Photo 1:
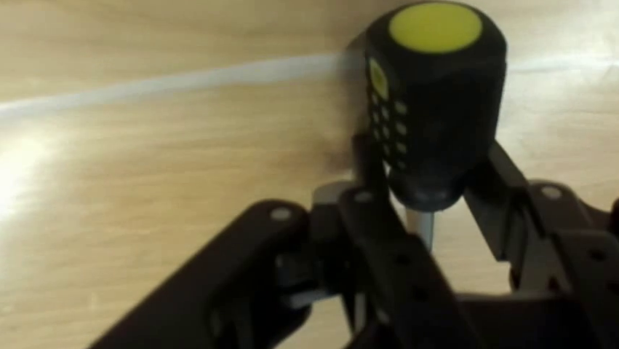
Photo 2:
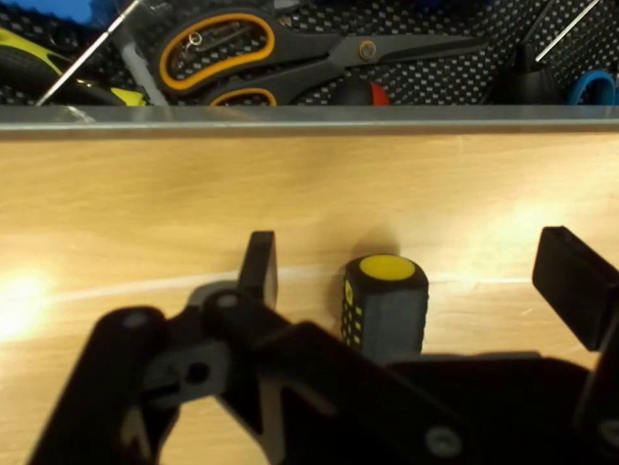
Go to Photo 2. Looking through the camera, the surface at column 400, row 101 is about 29.9 centimetres away.
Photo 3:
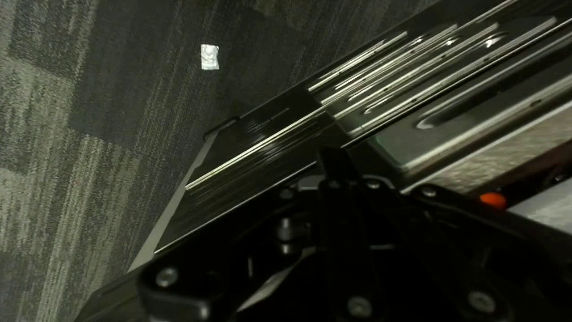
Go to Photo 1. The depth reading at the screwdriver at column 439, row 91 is 12.1 centimetres.
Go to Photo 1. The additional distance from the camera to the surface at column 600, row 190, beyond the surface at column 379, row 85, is 4.9 centimetres.
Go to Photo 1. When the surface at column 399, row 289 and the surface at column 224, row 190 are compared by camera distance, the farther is the surface at column 224, row 190.
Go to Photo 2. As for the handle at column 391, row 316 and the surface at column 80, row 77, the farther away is the surface at column 80, row 77.
